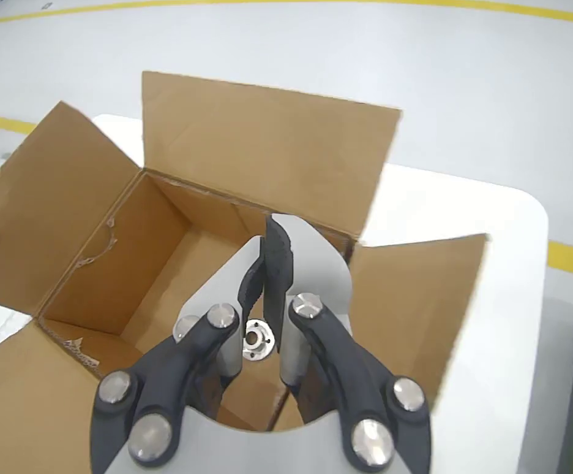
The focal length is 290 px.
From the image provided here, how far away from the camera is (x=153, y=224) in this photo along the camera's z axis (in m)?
0.425

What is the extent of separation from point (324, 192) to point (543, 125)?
150.1 cm

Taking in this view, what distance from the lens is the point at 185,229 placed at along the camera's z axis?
496 mm

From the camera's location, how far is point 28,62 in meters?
2.107

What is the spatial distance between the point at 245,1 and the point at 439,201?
233.9cm

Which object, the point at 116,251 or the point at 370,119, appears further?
the point at 116,251

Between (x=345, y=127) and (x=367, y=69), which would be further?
(x=367, y=69)

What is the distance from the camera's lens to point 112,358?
33.2 centimetres

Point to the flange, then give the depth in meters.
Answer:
(256, 341), 0.417 meters

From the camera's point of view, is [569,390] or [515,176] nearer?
[569,390]

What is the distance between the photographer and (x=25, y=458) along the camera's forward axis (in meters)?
0.218

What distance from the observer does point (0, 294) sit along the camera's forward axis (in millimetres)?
284

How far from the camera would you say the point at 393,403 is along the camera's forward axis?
69mm

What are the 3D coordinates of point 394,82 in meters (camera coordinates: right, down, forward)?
(0.546, -0.791, 1.488)

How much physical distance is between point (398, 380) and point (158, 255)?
0.454 m

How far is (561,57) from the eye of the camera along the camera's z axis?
1.396 m

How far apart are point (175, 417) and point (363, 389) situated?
0.042 metres

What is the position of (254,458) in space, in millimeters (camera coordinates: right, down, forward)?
(-6, 43, 54)
